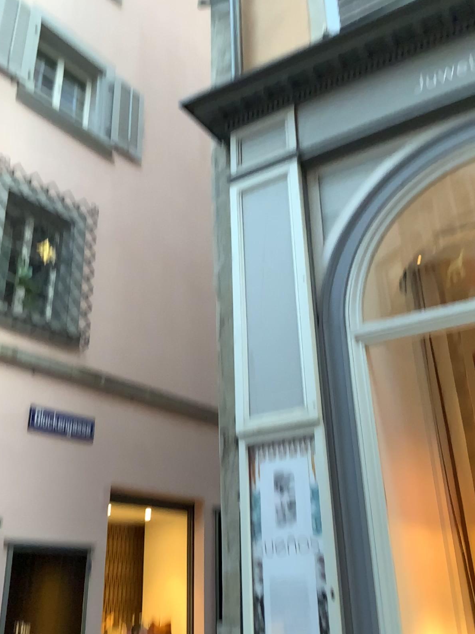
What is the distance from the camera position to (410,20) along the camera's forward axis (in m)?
3.77

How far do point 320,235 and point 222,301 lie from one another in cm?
77

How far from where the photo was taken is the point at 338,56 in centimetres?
396

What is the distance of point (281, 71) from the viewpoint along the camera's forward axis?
4.12 meters

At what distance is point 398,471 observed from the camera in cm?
346

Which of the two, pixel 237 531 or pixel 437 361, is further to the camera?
pixel 437 361

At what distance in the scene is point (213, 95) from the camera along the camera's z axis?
4.34 metres

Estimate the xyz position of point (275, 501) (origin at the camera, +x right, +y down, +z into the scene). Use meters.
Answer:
(0.20, 0.96, 3.37)

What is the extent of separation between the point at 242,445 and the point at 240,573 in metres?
0.65

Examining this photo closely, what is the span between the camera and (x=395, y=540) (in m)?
3.19

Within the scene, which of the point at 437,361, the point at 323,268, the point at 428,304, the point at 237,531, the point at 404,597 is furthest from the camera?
the point at 428,304

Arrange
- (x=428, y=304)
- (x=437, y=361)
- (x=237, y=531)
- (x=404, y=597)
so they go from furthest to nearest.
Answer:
(x=428, y=304) → (x=437, y=361) → (x=237, y=531) → (x=404, y=597)

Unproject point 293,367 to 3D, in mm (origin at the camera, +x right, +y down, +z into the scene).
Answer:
(311, 276, 3548)

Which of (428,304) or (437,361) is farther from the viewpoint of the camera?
(428,304)

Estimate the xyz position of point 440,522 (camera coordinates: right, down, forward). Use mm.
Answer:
(1187, 1201, 3796)

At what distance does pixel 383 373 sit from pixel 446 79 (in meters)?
1.74

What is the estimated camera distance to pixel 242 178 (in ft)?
13.9

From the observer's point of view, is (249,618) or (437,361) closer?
(249,618)

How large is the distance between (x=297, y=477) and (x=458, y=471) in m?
1.25

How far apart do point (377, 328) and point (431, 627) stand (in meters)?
1.64

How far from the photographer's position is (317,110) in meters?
4.09

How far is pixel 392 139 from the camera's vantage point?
150 inches

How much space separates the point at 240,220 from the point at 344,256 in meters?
0.78
